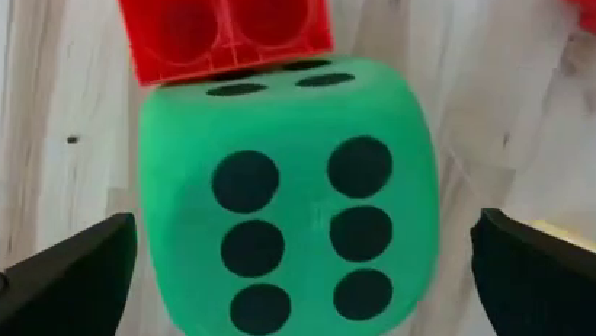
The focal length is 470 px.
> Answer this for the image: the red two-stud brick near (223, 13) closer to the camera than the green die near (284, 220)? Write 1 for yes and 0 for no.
0
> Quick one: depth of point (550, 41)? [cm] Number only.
20.4
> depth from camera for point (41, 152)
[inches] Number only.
7.1
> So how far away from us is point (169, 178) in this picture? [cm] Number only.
10.5
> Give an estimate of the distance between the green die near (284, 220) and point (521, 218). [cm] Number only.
16.4
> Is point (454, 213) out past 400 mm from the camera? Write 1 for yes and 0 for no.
0
